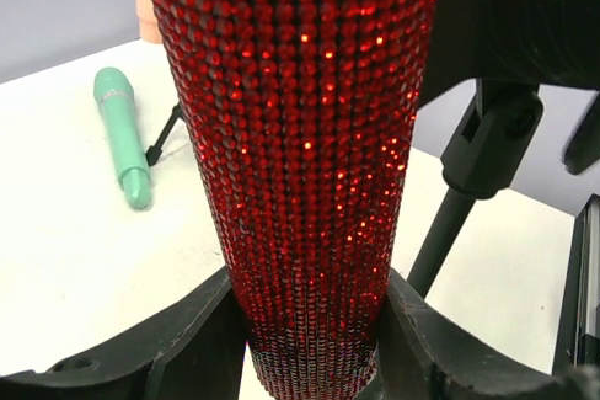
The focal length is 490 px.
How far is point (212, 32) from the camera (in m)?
0.059
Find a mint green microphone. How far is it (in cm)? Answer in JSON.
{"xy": [113, 91], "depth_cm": 56.4}
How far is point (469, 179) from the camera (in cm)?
18.9
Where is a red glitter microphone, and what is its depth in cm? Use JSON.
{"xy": [296, 20], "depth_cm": 5.6}
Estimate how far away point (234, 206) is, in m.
0.082
